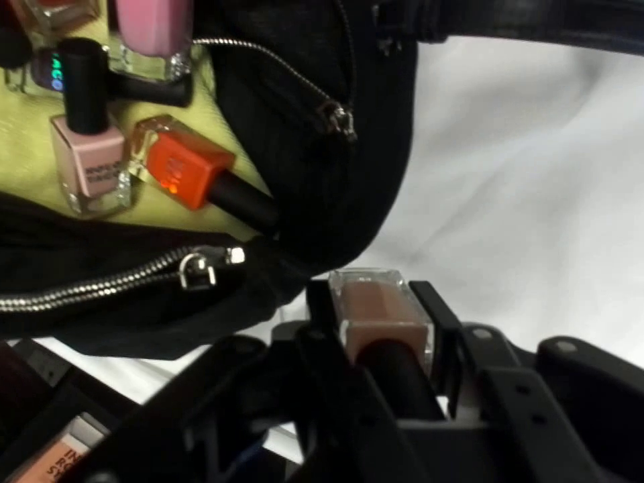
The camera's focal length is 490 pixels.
Input: I'd like the distance from the camera to the orange bottle located at 189,164. Use mm. Format: JSON
Output: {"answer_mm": 221}
Input: Going by depth from the camera, is the surface at 439,195 the nearer one relative to the open bag located at 347,202? Format: JSON
Output: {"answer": false}
Input: i need the depth for the pale pink bottle located at 94,160
Use mm. Format: JSON
Output: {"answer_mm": 213}
